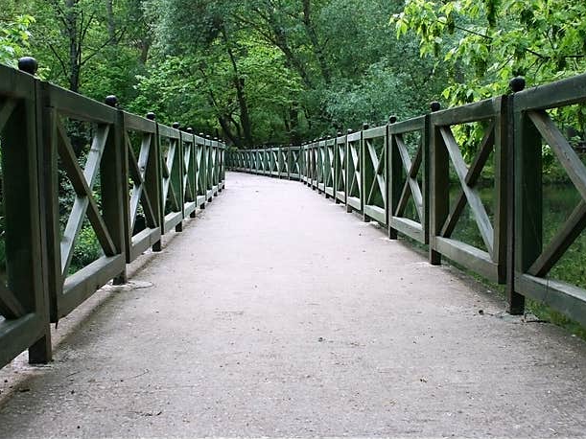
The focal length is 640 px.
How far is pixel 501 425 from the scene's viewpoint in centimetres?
212

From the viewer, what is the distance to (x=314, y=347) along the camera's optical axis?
3.00 metres

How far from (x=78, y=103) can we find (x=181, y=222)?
4.58 m

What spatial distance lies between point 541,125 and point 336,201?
8463 millimetres

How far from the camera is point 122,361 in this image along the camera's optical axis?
280 centimetres

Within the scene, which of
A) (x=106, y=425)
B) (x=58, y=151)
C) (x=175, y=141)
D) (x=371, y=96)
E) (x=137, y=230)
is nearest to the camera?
(x=106, y=425)

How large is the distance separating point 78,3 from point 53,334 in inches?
865

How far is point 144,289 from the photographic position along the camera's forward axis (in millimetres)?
4343

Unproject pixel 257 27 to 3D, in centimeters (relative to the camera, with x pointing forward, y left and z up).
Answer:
(2652, 148, 805)

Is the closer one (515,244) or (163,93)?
(515,244)

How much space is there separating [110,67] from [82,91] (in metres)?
1.81

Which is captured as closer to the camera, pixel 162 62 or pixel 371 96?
pixel 371 96

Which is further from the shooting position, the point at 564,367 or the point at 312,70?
the point at 312,70

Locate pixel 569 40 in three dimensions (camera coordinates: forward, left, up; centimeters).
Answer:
(545, -232, 151)

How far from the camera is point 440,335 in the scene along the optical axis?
3215mm

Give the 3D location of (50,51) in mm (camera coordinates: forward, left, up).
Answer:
(20909, 8096, 5614)

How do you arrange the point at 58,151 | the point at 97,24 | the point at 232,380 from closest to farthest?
the point at 232,380 < the point at 58,151 < the point at 97,24

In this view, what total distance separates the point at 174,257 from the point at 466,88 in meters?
3.20

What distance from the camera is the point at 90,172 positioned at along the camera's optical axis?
3653 mm

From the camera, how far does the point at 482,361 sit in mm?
2784

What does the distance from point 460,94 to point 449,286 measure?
265 centimetres

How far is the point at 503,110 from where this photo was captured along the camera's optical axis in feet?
11.7

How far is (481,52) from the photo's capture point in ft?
20.0
